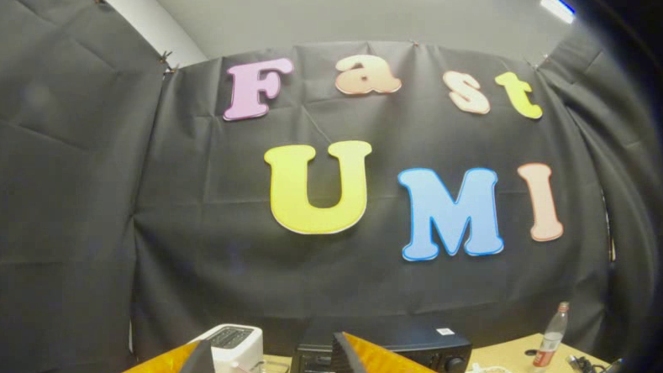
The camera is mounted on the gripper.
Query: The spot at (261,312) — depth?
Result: 72.1 centimeters from the camera.
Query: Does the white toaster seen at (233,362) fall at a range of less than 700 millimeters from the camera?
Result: Yes
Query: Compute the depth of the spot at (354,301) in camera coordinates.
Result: Roughly 72.9 centimeters.
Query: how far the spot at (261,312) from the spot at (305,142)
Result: Roughly 65.9 centimeters.
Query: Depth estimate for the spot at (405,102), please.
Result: 98.3 centimeters or so.
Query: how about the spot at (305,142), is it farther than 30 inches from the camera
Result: Yes
